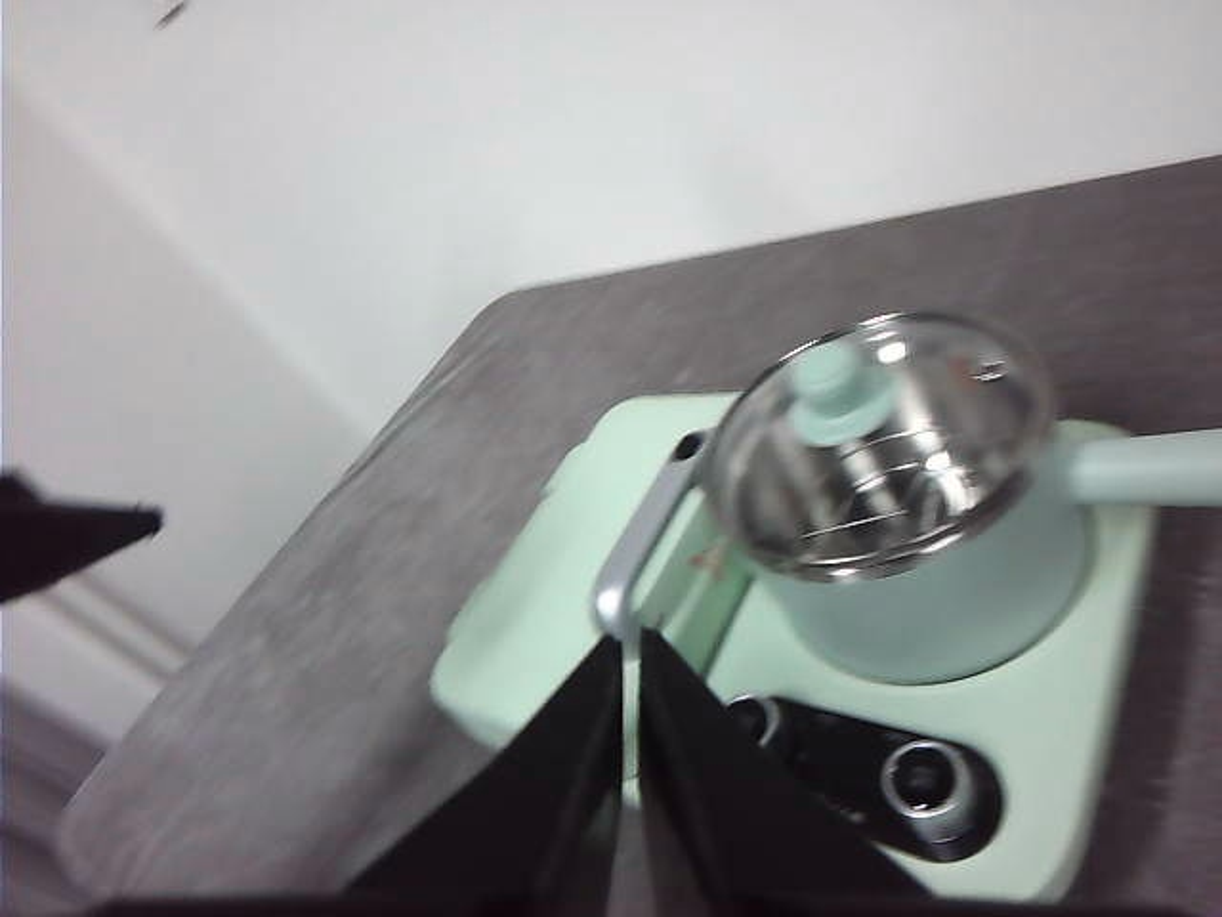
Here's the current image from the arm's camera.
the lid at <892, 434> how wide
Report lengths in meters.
0.105 m

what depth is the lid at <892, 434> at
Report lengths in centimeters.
38.2 cm

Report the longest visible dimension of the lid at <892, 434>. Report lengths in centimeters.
15.2 cm

